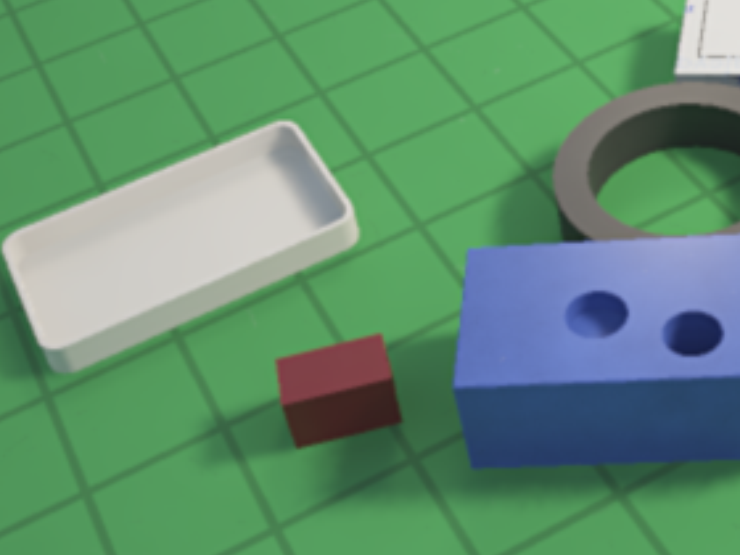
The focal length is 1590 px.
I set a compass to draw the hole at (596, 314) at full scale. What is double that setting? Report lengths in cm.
About 2cm

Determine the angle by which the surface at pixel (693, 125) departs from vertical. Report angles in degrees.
About 0 degrees

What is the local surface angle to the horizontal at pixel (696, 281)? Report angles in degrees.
About 0 degrees

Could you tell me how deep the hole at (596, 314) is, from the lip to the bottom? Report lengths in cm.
About 1cm

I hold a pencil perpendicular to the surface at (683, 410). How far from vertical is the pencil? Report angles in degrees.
About 90 degrees

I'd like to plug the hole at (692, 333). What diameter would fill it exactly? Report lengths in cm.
About 2cm

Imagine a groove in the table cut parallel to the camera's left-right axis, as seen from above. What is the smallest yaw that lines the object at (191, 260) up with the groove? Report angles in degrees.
About 24 degrees

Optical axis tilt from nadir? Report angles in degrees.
About 46 degrees

